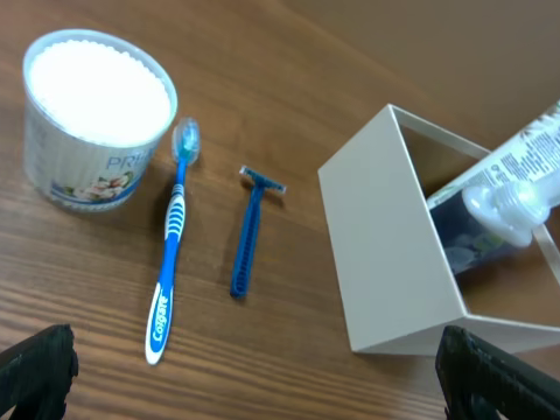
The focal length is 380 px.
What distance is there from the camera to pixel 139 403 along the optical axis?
0.206 m

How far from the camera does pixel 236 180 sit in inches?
12.98

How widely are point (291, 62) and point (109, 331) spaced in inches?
15.32

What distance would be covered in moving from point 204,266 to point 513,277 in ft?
0.932

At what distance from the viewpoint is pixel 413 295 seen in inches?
10.39

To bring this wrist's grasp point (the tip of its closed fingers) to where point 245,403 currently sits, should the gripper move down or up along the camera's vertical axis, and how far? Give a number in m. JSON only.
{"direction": "down", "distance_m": 0.089}

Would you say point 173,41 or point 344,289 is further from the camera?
point 173,41

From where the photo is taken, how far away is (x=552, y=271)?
13.57 inches

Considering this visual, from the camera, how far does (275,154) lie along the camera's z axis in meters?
0.376

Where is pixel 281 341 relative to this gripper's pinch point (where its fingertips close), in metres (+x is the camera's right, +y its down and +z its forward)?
(0.007, 0.061, 0.180)

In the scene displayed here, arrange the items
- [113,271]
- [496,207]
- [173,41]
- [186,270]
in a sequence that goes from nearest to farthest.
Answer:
[113,271]
[186,270]
[496,207]
[173,41]

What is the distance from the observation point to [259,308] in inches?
10.96

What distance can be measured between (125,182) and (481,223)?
0.271m

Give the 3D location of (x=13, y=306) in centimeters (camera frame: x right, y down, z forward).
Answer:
(-14.4, 5.2, 19.5)

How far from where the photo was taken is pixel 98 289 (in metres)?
0.223

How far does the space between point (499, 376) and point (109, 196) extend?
225mm

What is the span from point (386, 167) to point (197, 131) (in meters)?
0.154

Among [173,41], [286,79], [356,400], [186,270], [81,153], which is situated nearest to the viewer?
[81,153]

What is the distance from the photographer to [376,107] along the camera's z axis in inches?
21.50

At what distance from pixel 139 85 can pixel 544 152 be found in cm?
31.5

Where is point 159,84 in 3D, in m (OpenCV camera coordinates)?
(-0.073, -0.075, 0.223)

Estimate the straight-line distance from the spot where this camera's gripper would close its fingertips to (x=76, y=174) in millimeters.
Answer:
165

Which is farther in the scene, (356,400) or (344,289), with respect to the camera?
(344,289)

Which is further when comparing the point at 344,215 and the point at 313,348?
the point at 344,215

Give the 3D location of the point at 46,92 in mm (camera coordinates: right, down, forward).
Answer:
(-116, -58, 180)

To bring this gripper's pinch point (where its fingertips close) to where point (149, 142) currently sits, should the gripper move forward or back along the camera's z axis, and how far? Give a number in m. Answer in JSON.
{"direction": "forward", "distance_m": 0.113}

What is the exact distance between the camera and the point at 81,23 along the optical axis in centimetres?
32.3
